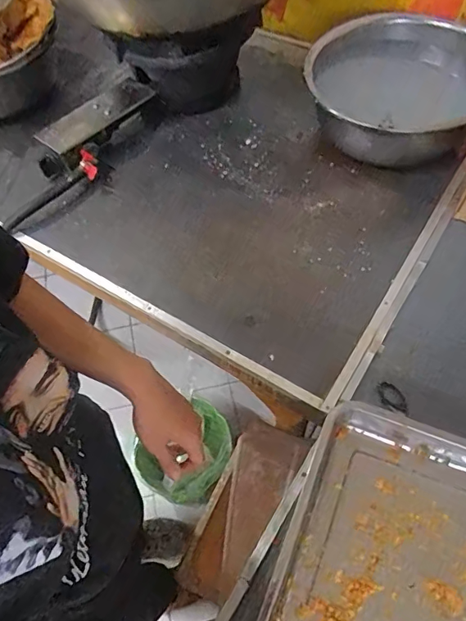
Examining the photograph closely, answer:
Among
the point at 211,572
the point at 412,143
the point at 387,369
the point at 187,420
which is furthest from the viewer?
the point at 412,143

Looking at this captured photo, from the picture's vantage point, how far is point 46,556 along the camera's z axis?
32.3 cm

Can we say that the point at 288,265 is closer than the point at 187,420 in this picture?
No

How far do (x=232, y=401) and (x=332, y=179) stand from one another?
0.80 m

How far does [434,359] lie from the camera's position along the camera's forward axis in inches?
26.97

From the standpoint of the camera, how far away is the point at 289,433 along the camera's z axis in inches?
35.95

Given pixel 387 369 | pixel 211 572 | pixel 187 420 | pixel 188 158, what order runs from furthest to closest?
pixel 188 158
pixel 211 572
pixel 387 369
pixel 187 420

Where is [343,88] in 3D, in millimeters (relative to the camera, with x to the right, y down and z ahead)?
(235, -469, 1041)

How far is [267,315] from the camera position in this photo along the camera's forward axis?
0.75 metres

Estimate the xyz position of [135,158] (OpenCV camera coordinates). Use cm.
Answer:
(-19.6, -30.1, 95.9)

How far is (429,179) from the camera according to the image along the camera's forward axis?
862mm

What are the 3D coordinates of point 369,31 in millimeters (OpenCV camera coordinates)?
(274, -556, 987)

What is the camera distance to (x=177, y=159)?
96.9 cm

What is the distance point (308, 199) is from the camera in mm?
870

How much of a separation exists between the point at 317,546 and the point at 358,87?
91.5 centimetres

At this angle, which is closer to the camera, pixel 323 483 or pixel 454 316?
pixel 323 483

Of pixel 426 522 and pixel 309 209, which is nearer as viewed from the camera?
pixel 426 522

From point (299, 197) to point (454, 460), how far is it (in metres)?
0.51

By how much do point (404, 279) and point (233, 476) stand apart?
0.47 meters

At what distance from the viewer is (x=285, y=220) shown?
861 mm

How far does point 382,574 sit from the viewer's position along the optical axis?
547 millimetres

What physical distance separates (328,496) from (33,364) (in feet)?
1.37

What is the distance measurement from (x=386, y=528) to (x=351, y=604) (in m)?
0.10
